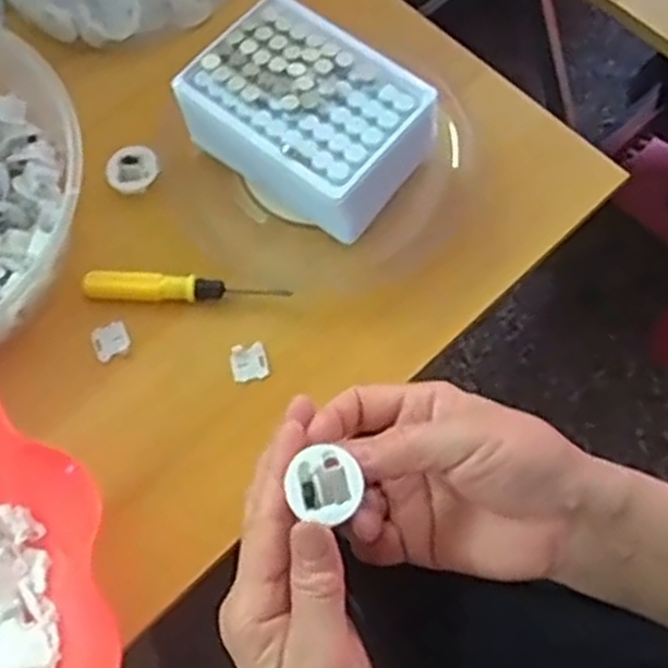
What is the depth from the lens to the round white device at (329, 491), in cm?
36.4
